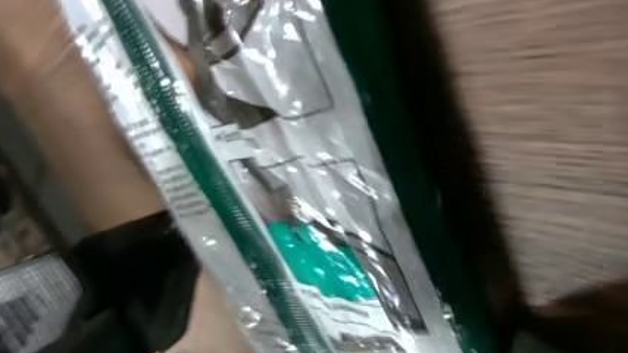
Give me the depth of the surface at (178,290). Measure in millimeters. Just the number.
210
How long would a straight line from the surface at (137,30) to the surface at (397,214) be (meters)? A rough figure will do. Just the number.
0.07
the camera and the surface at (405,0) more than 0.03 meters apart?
Yes
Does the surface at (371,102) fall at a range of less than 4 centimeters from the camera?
No
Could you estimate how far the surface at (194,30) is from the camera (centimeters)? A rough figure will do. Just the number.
9
